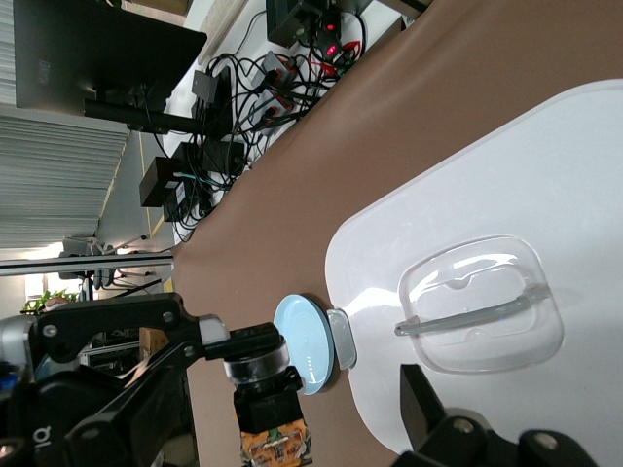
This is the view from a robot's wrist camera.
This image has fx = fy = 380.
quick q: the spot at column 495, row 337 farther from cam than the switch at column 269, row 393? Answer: yep
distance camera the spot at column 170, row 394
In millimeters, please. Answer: About 141 millimeters from the camera.
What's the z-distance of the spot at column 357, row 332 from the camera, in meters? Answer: Maybe 0.388 meters.
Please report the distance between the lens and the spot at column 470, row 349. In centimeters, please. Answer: 29.2 centimeters.
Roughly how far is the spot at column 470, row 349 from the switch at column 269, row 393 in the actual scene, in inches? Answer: My estimate is 6.4 inches.
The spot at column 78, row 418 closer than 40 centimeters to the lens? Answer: yep
